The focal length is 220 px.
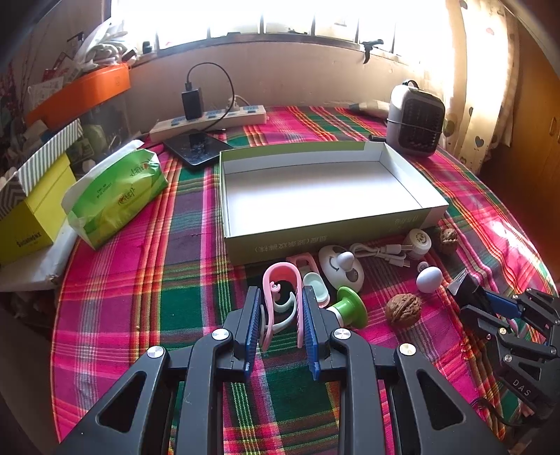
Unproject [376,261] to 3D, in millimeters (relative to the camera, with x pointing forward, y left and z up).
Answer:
(184, -89, -22)

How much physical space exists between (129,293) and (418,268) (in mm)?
268

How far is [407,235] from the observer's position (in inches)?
7.30

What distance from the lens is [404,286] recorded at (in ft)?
0.54

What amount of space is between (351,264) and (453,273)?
0.13 m

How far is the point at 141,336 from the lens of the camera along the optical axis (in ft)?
0.44

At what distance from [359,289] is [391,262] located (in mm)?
44

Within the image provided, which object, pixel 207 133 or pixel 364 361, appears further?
pixel 207 133

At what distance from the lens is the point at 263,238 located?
0.525ft

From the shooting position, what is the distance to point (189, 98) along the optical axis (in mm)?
346

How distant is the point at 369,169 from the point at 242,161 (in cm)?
18.1

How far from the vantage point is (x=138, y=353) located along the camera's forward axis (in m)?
0.12

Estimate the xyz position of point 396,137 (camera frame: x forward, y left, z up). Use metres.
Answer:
(0.314, -0.209, 0.180)

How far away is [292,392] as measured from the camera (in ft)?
0.38

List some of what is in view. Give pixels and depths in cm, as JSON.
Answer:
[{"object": "pink clip", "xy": [283, 267], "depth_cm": 12.2}, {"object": "box", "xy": [315, 242], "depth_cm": 17.9}, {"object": "counter", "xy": [140, 280], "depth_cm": 16.6}]

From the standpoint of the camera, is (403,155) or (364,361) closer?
(364,361)

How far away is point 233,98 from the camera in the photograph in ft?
1.18

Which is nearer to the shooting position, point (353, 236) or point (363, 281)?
point (363, 281)
